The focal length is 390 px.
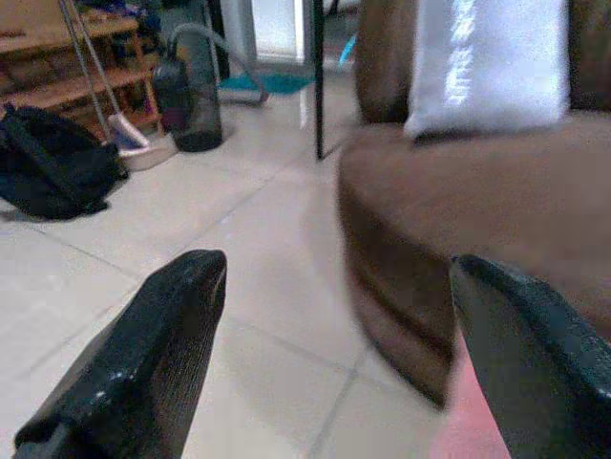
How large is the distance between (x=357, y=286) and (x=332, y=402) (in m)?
0.213

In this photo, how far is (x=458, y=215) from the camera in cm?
47.8

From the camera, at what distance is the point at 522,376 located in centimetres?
7.0

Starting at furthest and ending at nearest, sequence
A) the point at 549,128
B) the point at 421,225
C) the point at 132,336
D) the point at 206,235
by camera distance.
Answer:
1. the point at 206,235
2. the point at 549,128
3. the point at 421,225
4. the point at 132,336

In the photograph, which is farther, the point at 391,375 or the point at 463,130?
the point at 391,375

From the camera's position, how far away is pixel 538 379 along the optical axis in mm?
66

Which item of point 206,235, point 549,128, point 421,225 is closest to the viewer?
point 421,225

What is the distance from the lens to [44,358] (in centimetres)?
79.4

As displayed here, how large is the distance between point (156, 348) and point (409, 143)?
0.596 meters

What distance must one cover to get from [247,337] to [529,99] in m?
0.668

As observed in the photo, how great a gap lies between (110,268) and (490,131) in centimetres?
93.1

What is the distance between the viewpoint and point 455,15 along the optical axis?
0.548m

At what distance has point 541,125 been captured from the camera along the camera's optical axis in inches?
23.66

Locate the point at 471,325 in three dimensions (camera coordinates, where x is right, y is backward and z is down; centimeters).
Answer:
(3.7, -9.2, 2.2)

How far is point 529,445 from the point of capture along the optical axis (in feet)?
0.228

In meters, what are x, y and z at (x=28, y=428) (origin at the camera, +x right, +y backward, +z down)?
(-0.040, -0.054, 0.027)

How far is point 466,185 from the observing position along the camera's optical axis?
505 mm

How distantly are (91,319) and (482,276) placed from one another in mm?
965

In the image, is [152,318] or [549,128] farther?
[549,128]

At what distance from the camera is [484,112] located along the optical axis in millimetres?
564

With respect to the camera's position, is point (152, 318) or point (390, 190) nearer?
point (152, 318)

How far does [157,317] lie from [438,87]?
1.919 feet

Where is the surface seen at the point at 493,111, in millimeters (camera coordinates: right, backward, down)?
(261, -563, -177)
